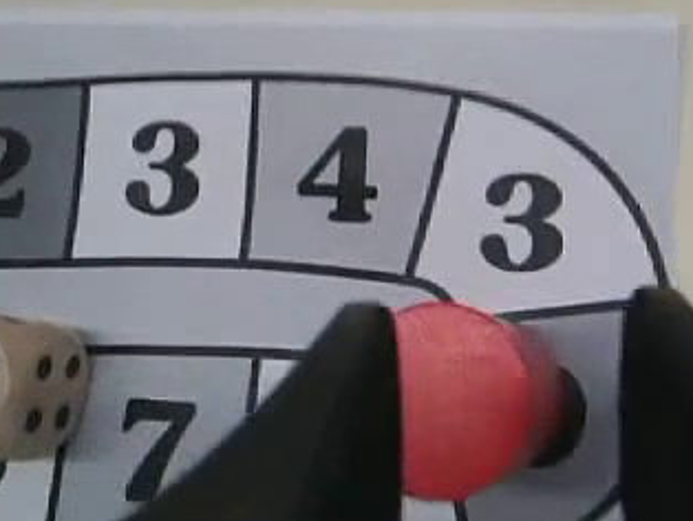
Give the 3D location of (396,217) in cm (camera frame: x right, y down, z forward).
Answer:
(1.2, -1.0, 25.8)

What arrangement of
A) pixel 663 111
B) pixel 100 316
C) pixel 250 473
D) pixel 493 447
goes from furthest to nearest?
pixel 100 316
pixel 663 111
pixel 493 447
pixel 250 473

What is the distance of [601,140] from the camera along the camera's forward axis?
24.6 cm

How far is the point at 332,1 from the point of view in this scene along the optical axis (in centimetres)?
26.8

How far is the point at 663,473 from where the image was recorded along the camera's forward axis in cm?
9.7

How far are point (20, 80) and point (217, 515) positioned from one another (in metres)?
0.233

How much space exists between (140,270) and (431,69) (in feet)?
0.282

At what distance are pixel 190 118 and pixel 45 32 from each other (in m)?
0.048

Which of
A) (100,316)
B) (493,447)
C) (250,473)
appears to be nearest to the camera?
(250,473)

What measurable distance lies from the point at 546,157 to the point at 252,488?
18.0 cm

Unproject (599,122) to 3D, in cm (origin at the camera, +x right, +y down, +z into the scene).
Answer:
(5.8, -3.2, 24.6)

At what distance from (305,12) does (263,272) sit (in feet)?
0.215

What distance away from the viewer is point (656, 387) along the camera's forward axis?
0.097 m

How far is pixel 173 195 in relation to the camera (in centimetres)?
27.4

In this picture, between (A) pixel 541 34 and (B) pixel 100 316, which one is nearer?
(A) pixel 541 34

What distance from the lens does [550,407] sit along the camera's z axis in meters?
0.214

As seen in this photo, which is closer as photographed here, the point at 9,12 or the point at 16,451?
the point at 16,451

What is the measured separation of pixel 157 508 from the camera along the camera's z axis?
3.17 inches

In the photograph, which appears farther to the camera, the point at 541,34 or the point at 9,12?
the point at 9,12

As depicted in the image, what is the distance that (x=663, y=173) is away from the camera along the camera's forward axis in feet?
0.791

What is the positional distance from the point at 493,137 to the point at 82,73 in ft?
0.355

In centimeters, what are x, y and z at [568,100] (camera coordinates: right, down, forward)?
(5.2, -3.7, 24.9)

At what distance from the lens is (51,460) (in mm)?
276
